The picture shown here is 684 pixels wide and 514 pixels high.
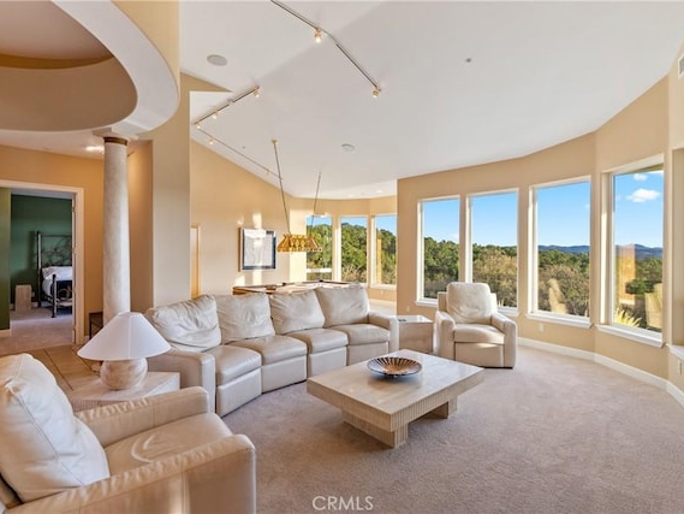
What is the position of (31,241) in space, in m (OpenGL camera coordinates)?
(-7.48, 0.38, -8.95)

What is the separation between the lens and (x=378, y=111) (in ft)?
16.3

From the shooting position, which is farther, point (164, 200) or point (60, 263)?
point (60, 263)

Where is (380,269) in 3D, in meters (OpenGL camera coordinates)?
(1.05, -0.32, -10.17)

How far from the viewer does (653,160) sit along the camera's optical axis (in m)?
4.11

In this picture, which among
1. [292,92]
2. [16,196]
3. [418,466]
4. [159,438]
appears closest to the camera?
[159,438]

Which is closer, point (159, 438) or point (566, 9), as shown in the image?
point (159, 438)

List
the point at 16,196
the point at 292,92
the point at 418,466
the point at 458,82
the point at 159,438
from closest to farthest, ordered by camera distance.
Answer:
the point at 159,438, the point at 418,466, the point at 458,82, the point at 292,92, the point at 16,196

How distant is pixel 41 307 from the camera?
8.90 meters

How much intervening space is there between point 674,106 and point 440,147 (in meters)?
2.73

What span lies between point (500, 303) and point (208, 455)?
5.63 metres

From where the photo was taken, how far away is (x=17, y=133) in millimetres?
4189

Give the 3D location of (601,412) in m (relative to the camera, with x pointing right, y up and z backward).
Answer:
(2.31, -1.38, -3.30)

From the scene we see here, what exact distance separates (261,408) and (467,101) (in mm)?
4094

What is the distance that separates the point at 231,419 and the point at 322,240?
23.9 ft

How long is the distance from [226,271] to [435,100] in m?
5.38

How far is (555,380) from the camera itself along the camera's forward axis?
4.08 metres

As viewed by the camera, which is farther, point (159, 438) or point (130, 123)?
point (130, 123)

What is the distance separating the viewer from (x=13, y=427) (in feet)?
4.07

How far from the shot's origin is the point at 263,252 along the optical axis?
8497 mm

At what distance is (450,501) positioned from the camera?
2121 mm

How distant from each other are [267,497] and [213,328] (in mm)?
1932

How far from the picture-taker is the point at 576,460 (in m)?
2.54
